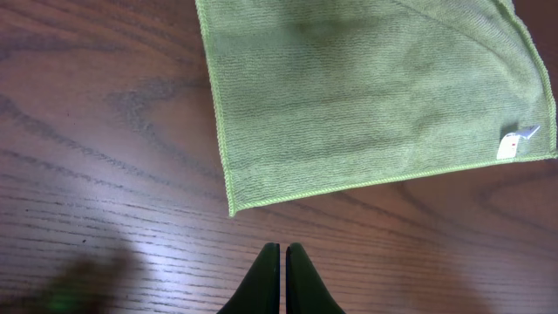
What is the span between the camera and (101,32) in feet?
0.559

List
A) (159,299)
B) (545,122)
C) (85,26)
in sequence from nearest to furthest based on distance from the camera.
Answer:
1. (85,26)
2. (159,299)
3. (545,122)

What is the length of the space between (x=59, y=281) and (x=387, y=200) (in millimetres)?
245

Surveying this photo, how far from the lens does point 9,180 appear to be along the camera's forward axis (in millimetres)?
169

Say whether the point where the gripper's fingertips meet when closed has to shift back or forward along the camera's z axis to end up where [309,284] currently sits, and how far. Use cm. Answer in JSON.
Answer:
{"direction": "back", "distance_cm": 3.0}

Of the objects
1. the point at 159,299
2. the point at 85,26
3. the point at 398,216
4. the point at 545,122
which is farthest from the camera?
the point at 545,122

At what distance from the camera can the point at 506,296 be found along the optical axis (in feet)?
0.956

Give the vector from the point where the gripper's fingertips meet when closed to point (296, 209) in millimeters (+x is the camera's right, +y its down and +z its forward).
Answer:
(13, 6, 123)

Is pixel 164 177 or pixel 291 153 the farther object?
pixel 291 153

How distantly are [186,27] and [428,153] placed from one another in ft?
0.699

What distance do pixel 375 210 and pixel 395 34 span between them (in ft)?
0.465

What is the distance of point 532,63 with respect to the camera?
0.258 metres

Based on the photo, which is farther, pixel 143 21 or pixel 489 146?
pixel 489 146

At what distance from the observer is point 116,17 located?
0.171m

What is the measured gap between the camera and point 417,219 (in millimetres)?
249

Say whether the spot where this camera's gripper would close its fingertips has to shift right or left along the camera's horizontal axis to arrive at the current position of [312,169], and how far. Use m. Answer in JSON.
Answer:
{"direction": "right", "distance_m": 0.025}

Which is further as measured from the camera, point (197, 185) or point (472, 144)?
point (472, 144)

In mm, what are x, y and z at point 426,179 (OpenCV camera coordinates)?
(127, 19, 246)

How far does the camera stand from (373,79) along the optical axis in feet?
0.721

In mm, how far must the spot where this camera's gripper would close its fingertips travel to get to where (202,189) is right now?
117

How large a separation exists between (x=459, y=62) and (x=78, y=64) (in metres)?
0.283

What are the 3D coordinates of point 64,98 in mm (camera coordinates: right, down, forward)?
(-132, -36, 170)

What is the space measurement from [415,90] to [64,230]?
0.899ft

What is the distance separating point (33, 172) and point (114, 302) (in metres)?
0.101

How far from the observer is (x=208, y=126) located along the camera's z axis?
194 millimetres

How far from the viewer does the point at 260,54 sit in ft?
0.642

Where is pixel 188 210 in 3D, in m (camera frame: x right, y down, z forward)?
(-0.065, 0.037, 0.198)
